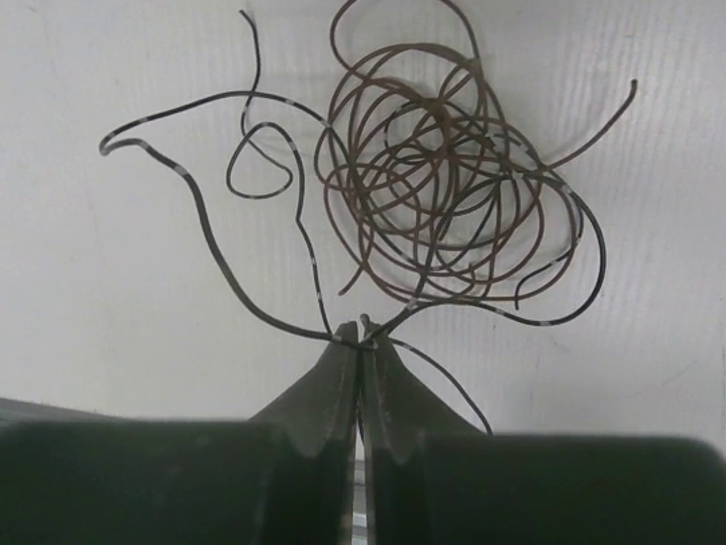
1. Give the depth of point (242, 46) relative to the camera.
Point (242, 46) is at a depth of 22.3 centimetres.
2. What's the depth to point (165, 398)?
Measured from the camera, point (165, 398) is 30.8 centimetres away.
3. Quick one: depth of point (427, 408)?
The distance between the camera and point (427, 408) comes out to 8.5 centimetres.
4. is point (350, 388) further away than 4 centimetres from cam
Yes
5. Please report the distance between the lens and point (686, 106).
Along the camera's viewing axis, point (686, 106) is 18.7 centimetres out.
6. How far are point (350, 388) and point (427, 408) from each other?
distance from point (350, 388) to point (427, 408) is roughly 1.6 centimetres
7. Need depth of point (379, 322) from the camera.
Point (379, 322) has a depth from the camera of 25.3 centimetres.
